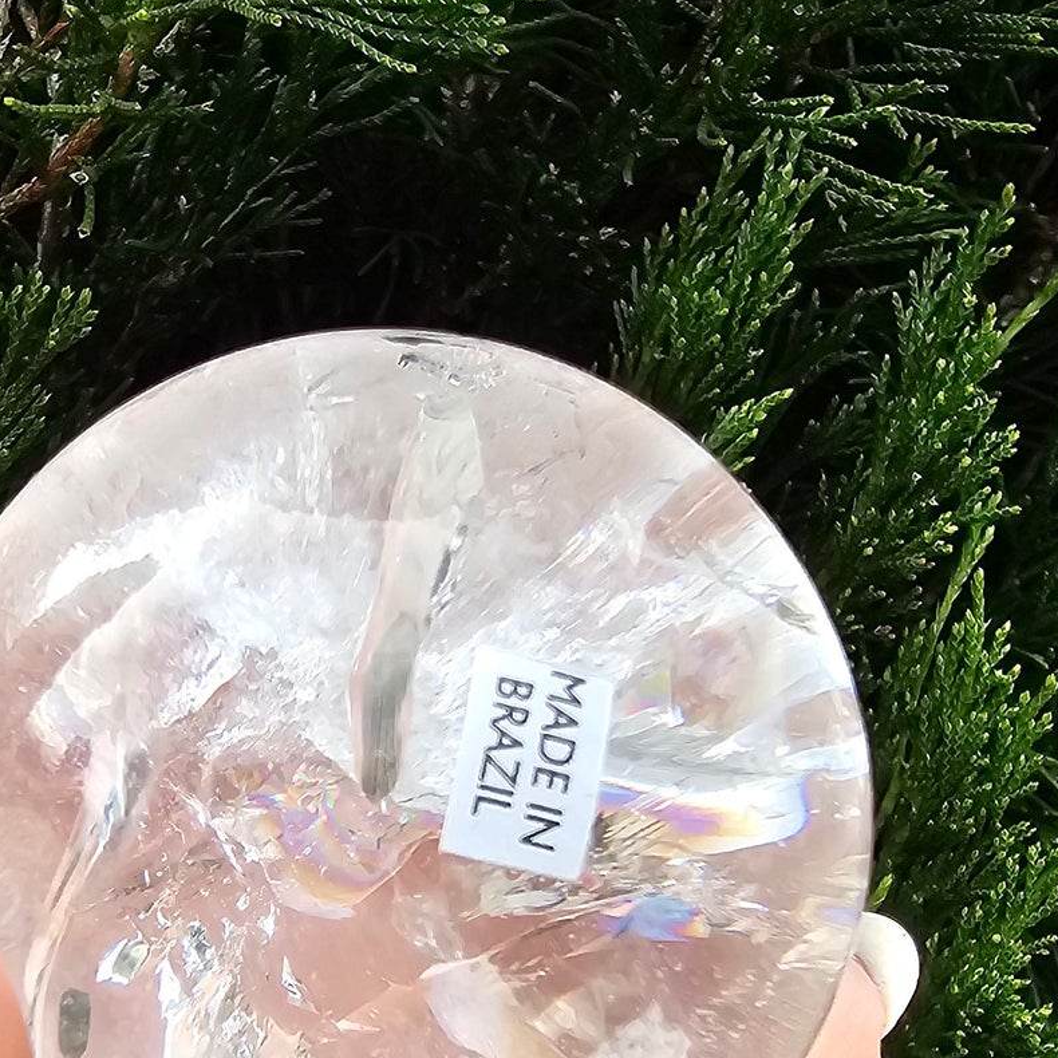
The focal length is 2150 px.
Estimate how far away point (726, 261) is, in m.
0.16
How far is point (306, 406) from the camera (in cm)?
13.1
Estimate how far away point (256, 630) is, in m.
0.12
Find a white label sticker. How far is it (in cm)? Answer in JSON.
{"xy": [526, 764], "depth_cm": 12.0}
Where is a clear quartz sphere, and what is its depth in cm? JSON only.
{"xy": [398, 813], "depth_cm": 12.2}
